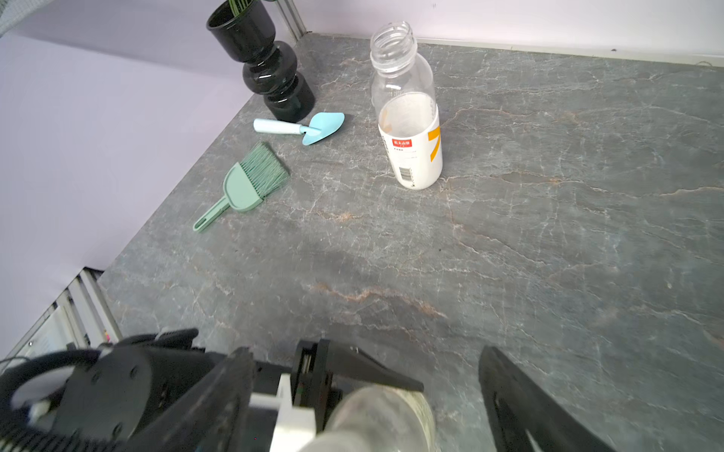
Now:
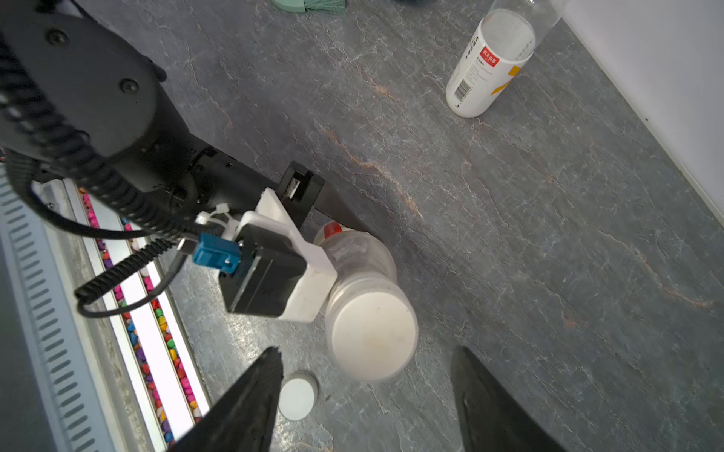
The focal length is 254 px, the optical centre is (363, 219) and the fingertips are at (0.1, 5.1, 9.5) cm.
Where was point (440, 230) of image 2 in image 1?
[472, 319]
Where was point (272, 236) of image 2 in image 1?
out of view
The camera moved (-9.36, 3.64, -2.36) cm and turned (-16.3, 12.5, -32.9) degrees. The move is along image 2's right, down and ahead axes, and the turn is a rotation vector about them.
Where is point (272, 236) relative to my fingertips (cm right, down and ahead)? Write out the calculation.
Match in image 1: out of view, so can't triangulate
Estimated depth: about 12.6 cm
Right of the camera = (x - centre x) * depth / focal length = (272 - 363) * 12.6 / 254 = -4.5 cm
Down from the camera = (y - centre y) * depth / focal length = (236 - 219) * 12.6 / 254 = 0.8 cm
Offset = (right, down, depth) - fingertips = (-4.5, 0.8, 12.6) - (0.1, 5.1, 9.5) = (-4.6, -4.3, 3.1) cm
If I closed now, would that point be between the fingertips? no
